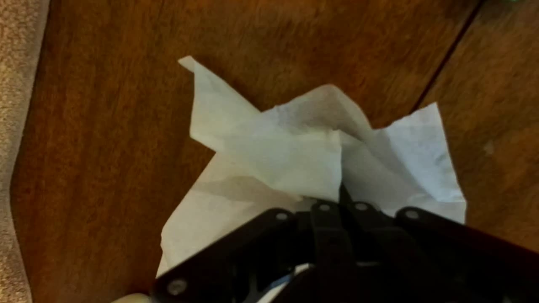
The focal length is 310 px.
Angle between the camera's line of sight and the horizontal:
69 degrees
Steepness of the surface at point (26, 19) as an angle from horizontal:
23 degrees
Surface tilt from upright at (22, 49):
51 degrees
